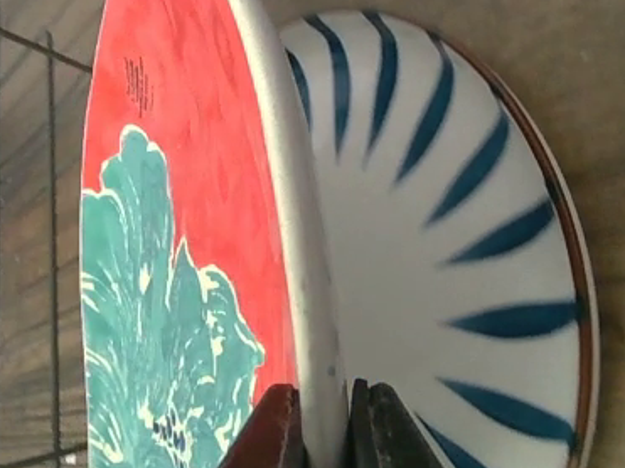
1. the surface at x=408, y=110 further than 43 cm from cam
No.
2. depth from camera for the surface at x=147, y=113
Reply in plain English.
Measured from the camera, the surface at x=147, y=113 is 20.4 cm away.
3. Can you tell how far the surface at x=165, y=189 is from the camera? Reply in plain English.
Measured from the camera, the surface at x=165, y=189 is 19.9 cm away.
